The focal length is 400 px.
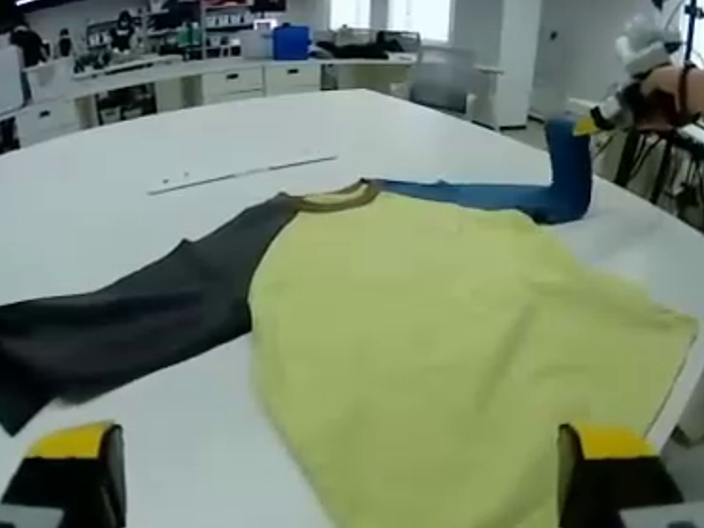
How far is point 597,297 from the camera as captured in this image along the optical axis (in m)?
0.332

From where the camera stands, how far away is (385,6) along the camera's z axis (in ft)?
17.129

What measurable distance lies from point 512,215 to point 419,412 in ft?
0.982

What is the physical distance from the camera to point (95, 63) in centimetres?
399.4

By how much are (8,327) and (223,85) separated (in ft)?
7.597

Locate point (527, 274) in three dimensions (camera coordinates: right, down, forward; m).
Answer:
(0.168, 0.010, 0.356)

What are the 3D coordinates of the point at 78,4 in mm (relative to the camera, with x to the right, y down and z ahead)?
(-4064, -3925, 3952)

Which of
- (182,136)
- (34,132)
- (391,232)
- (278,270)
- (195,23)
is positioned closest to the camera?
(278,270)

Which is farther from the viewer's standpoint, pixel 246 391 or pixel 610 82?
pixel 610 82

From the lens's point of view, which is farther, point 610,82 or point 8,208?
point 610,82

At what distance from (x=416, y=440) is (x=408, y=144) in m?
0.588

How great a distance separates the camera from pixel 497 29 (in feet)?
11.461

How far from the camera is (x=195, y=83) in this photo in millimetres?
2189

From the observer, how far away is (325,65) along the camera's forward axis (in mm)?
2512

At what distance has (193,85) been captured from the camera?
223.8 centimetres

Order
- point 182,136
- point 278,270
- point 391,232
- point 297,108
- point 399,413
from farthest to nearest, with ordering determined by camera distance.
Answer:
point 297,108, point 182,136, point 391,232, point 278,270, point 399,413

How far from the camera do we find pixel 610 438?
0.083 m

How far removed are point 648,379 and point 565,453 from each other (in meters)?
0.238

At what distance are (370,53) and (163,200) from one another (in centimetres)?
276.1

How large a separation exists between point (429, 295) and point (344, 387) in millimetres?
120

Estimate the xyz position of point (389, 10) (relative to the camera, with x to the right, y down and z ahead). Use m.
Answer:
(0.610, -3.858, 5.170)

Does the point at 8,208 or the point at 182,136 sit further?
the point at 182,136

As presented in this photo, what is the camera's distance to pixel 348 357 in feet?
0.872
